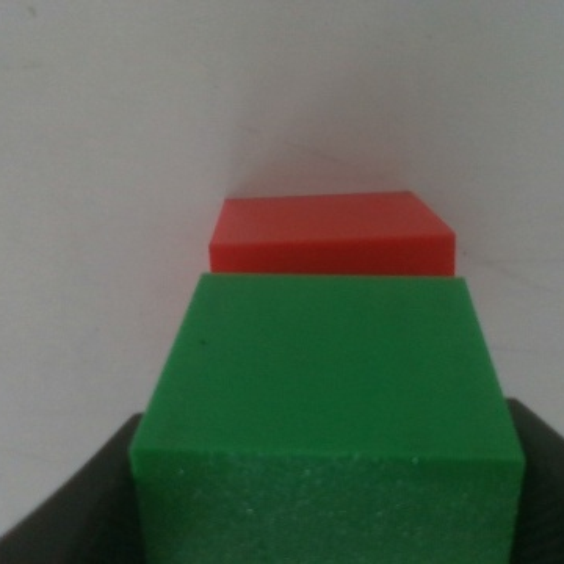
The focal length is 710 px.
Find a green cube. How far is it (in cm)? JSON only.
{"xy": [328, 448], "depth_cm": 8.9}
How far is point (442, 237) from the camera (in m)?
0.161
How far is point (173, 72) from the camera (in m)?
0.179
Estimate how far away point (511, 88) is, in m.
0.185
